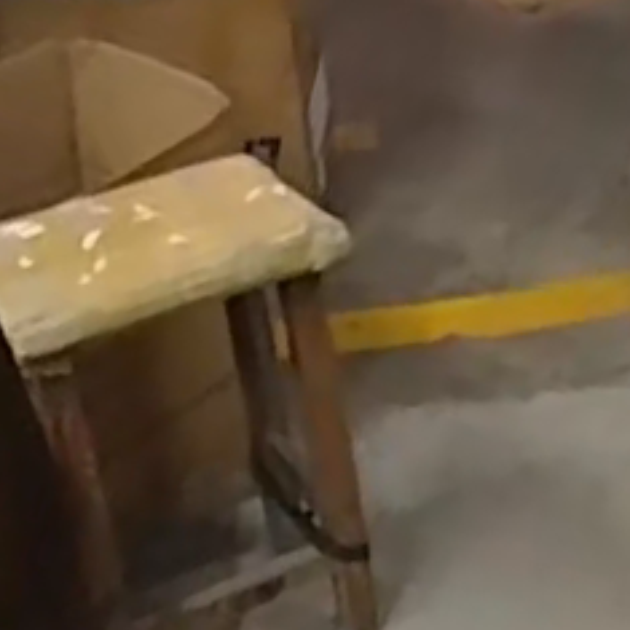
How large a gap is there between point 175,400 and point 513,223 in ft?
2.908

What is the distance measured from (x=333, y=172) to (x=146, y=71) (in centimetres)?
68.6

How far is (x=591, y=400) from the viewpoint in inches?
83.49

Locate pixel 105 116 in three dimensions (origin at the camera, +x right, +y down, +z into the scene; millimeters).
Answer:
(-293, -278, 2149)

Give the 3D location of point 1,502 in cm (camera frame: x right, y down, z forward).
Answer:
(-30.8, 18.4, 151.0)

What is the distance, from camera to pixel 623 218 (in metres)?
2.504

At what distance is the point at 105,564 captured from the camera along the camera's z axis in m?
1.542

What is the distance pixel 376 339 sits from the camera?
94.23 inches

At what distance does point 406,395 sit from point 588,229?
0.452m

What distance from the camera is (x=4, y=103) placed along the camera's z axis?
204.8 centimetres

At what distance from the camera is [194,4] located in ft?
7.414

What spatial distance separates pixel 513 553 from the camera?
1870 millimetres

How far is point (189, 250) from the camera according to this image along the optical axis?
146.5 centimetres

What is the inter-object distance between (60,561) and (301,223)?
0.406 metres

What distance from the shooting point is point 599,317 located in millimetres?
2211

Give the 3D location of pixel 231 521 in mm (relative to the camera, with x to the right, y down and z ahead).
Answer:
(-106, 263, 1965)

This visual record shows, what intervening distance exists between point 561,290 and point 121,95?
0.732 metres
